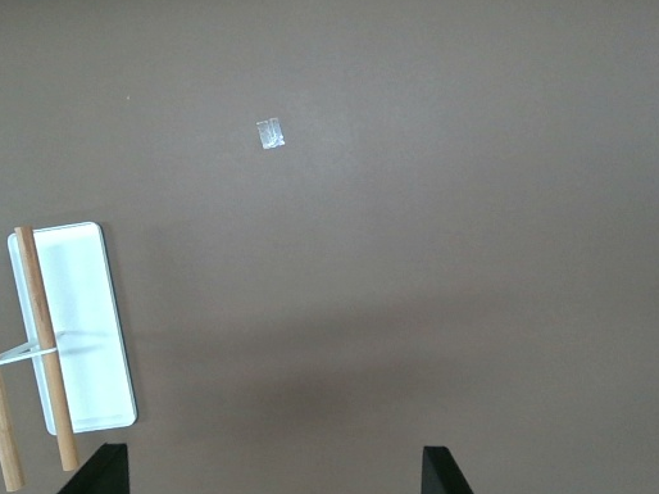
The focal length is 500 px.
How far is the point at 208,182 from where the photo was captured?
548 mm

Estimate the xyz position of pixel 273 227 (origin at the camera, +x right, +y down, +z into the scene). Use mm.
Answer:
(-62, -21, 553)

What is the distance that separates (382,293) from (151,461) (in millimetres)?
337

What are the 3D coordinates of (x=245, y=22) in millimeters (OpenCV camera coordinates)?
(-90, -240, 537)

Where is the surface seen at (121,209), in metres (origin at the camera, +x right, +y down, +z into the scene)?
(-0.233, -0.041, 0.547)

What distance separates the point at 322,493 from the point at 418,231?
1.075 feet

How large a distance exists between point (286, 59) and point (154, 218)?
22.6 centimetres

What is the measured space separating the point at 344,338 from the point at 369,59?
0.307 m

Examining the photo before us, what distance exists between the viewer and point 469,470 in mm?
579

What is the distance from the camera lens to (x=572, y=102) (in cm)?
55.3

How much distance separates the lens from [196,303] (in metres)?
0.557

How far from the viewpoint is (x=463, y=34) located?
545 millimetres

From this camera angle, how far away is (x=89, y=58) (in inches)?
21.04

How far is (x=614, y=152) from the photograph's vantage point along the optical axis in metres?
0.558

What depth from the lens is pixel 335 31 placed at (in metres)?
0.540

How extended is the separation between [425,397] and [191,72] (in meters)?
0.447

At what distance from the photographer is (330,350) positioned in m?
0.565

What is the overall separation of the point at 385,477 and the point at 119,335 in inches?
13.83
